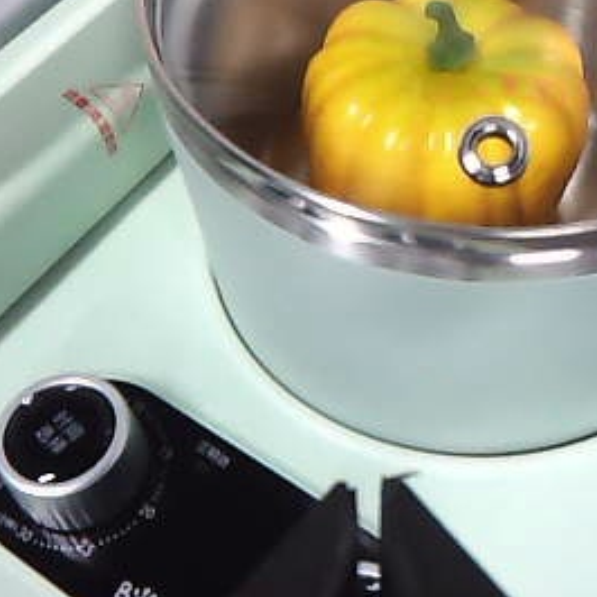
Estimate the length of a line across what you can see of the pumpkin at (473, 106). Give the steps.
Physical span ≈ 7.7 cm
Edge pixels: (304, 81), (588, 124)
Span in pixels = √((588 − 304)² + (124 − 81)²) = 287 px
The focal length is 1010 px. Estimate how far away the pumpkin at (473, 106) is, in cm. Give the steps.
Depth = focal length × physical span ÷ span in pixels = 1010 × 7.7 ÷ 287 = 27.1 cm
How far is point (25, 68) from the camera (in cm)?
28.1
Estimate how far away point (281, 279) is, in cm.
22.5
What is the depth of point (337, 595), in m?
0.096
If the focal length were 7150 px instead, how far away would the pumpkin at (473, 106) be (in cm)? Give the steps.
Depth = focal length × physical span ÷ span in pixels = 7150 × 7.7 ÷ 287 = 191.8 cm
